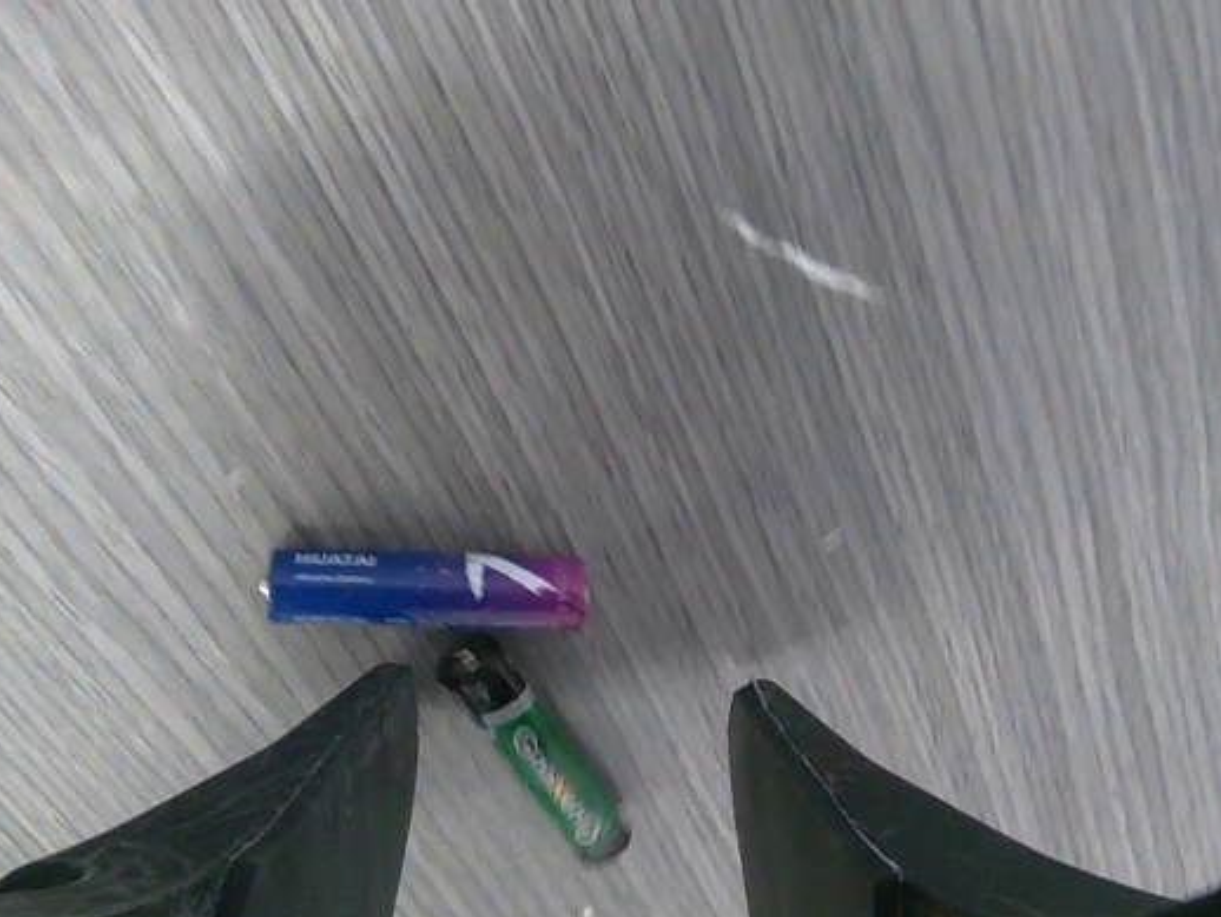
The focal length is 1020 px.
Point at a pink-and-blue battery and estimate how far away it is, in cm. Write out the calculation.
Position in the image: (331, 588)
Edges: (262, 584), (587, 592)
Apparent size = √((587 - 262)² + (592 - 584)²) = 325 px
Actual size ≈ 4.4 cm
Distance = focal length × actual size / apparent size = 1020 × 4.4 / 325 = 13.8 cm
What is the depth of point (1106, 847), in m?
0.193
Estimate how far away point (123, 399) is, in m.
0.128
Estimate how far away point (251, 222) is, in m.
0.121
